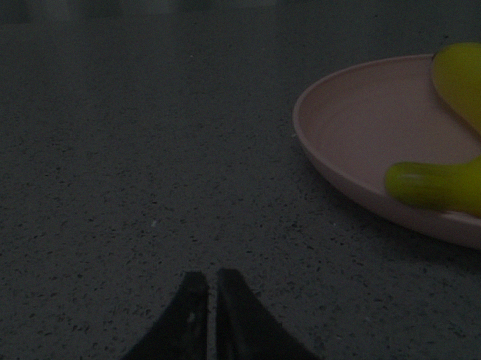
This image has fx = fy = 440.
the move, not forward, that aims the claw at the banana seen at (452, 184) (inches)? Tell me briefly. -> 3.5 in right and 0.8 in up, then it's aligned.
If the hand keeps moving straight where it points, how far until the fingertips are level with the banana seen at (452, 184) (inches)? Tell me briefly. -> Around 2.1 in to go.
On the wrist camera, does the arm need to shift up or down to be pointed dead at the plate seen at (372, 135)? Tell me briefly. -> In the picture, up.
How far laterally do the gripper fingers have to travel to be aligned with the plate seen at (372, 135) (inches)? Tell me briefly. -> 4.1 in right, approximately.
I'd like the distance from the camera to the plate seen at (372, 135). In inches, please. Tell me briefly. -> It's 10.8 in away.
